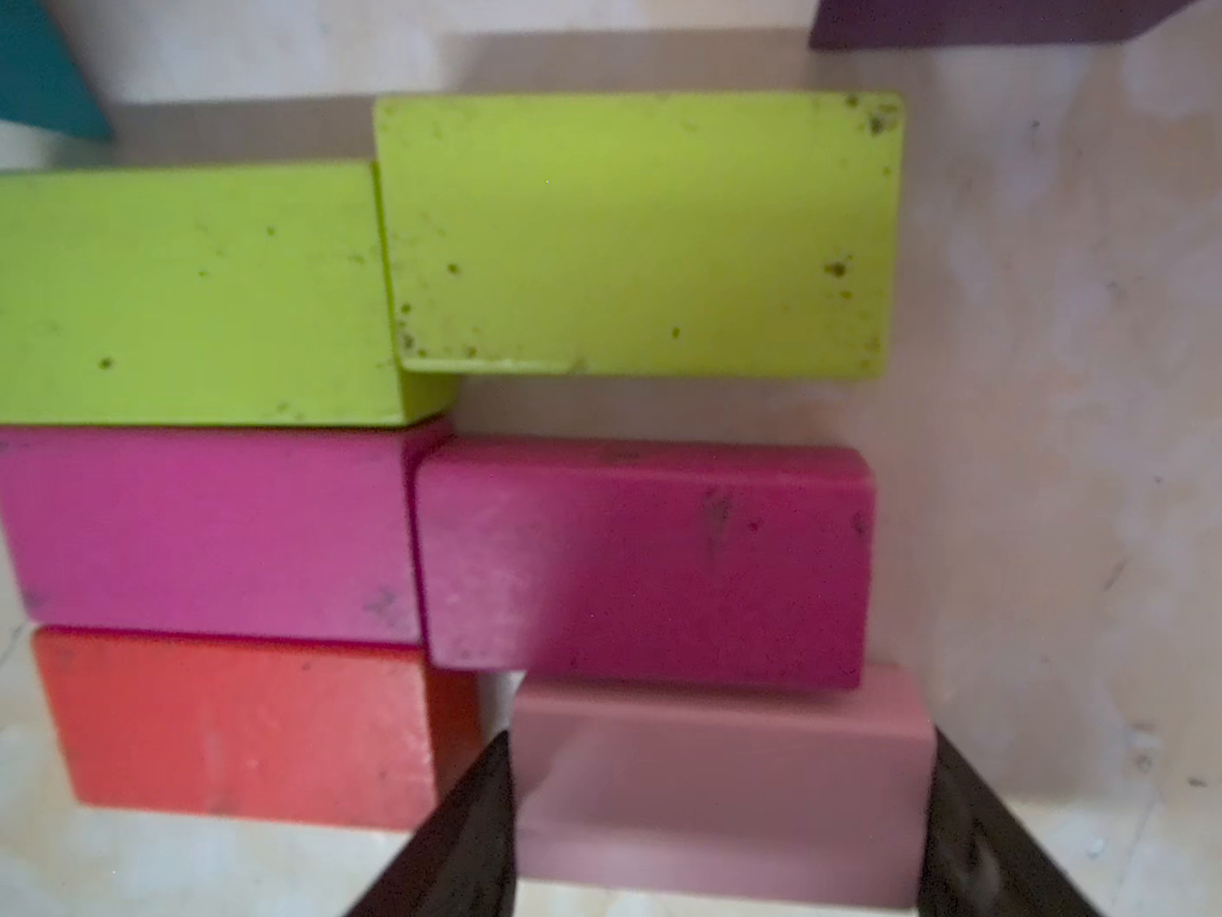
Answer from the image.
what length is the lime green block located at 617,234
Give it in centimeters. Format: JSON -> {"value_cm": 6.0}
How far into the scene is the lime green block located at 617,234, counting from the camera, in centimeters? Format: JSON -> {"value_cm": 6.9}
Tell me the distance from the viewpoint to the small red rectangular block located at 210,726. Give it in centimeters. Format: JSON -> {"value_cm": 8.8}
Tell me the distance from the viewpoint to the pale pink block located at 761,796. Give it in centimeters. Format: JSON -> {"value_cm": 8.0}
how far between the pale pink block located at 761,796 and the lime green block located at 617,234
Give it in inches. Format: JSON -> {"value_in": 2.8}
